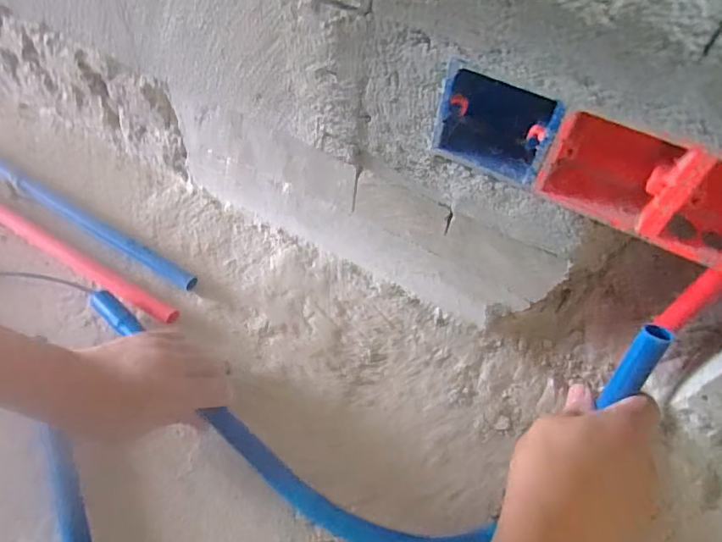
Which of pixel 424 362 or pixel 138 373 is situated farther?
pixel 424 362

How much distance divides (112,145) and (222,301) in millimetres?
309

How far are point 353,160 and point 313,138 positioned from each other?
0.042 metres

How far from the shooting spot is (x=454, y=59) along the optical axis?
34.9cm

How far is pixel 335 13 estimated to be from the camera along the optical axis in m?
0.371

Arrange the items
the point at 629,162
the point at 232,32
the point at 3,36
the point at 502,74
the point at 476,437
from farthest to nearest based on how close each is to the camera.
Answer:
1. the point at 3,36
2. the point at 476,437
3. the point at 232,32
4. the point at 629,162
5. the point at 502,74

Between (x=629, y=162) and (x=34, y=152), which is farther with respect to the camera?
(x=34, y=152)

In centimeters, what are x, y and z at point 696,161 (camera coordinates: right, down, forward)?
(20.8, -6.8, 31.5)

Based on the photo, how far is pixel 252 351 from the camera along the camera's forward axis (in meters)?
0.525

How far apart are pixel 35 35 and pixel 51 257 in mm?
266

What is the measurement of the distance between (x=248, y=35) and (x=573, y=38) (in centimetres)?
26.1

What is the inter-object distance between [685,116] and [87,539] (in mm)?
534

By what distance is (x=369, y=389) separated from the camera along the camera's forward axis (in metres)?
0.509

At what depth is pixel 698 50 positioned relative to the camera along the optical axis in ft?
0.901

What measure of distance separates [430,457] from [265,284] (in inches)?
9.97

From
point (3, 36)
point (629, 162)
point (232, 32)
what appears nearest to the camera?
point (629, 162)

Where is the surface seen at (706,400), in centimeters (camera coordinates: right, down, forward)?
(30.9, 11.6, 45.4)

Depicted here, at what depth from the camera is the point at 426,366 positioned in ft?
1.734

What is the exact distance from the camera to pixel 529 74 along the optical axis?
0.328 meters

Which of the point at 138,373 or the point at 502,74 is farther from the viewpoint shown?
the point at 138,373

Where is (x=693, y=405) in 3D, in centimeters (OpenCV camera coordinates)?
(30.6, 12.3, 46.7)

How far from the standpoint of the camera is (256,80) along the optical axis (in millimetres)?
461

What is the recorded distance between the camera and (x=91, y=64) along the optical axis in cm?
58.2
